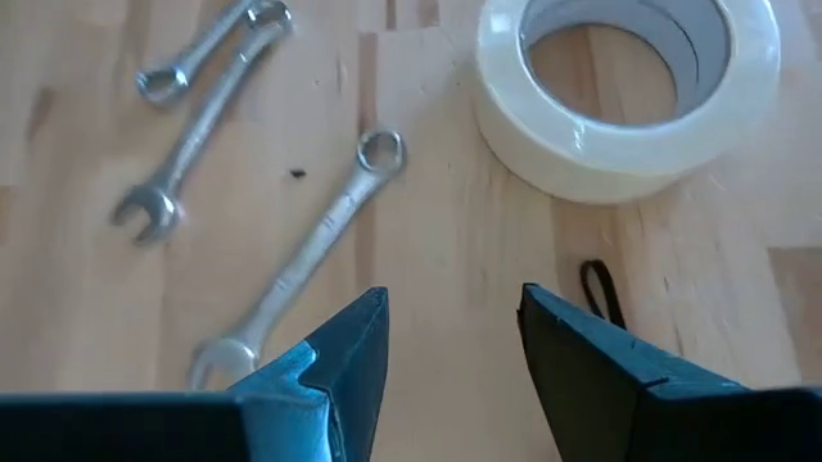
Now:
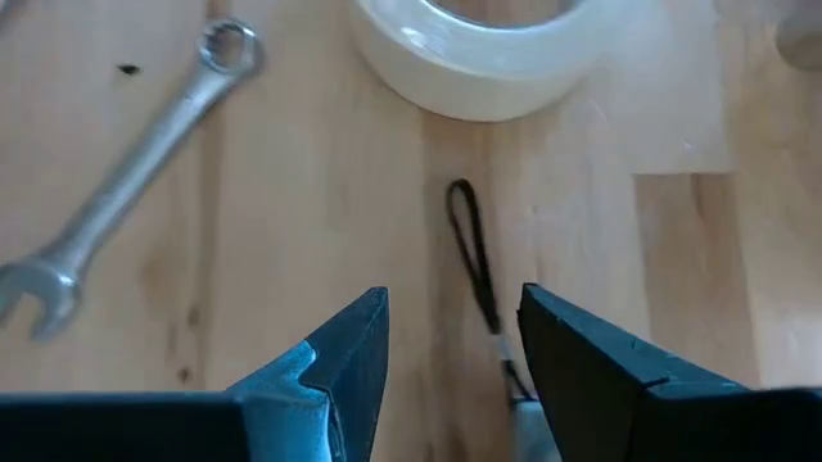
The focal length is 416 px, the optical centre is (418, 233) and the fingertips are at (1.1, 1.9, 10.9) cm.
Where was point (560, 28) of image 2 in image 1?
[686, 125]
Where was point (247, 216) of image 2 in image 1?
[397, 296]
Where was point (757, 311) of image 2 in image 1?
out of view
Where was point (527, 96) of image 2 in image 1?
[649, 180]
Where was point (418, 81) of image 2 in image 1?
[549, 172]
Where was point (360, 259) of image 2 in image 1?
[499, 335]
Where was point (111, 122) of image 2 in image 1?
[282, 218]
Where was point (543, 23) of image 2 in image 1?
[670, 122]
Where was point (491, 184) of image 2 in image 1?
[621, 262]
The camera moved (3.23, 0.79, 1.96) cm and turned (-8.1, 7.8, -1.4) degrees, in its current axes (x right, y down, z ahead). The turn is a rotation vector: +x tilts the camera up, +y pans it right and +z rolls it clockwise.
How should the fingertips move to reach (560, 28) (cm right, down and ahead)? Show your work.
In image 1: (686, 125)
Lens distortion: small
Without the rotation = (686, 125) rotated by (8.1, -7.8, 1.4) degrees = (625, 76)
Shift in x = 625 − 560 = 65 px
Pixels from centre = 625 − 418 = 207 px
Depth = (focal length × move right − pixels from centre × move ahead) / shift = (416 × 3.23 − 207 × 1.96) / 65 = (1343.68 − 405.72) / 65 = 937.96 / 65 = 14.4 cm
Right of the camera = (x − centre x) × depth / focal length = (560 − 418) × 14.4 / 416 = 4.9 cm
Down from the camera = (y − centre y) × depth / focal length = (28 − 233) × 14.4 / 416 = -7.1 cm
Offset = (right, down, depth) − fingertips = (4.9, -7.1, 14.4) − (1.1, 1.9, 10.9) = (3.8, -9.0, 3.5) cm
Between the fingers? no
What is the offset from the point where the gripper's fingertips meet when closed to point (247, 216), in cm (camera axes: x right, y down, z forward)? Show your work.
In image 1: (397, 296)
Lens distortion: small
Without the rotation = (397, 296) rotated by (8.1, -7.8, 1.4) degrees = (339, 236)
Shift in x = 339 − 247 = 92 px
Pixels from centre = 339 − 418 = -79 px
Depth = (focal length × move right − pixels from centre × move ahead) / shift = (416 × 3.23 − (-79) × 1.96) / 92 = (1343.68 − (-154.84)) / 92 = 1498.52 / 92 = 16.3 cm
Right of the camera = (x − centre x) × depth / focal length = (247 − 418) × 16.3 / 416 = -6.7 cm
Down from the camera = (y − centre y) × depth / focal length = (216 − 233) × 16.3 / 416 = -0.7 cm
Offset = (right, down, depth) − fingertips = (-6.7, -0.7, 16.3) − (1.1, 1.9, 10.9) = (-7.8, -2.6, 5.4) cm
Between the fingers? no
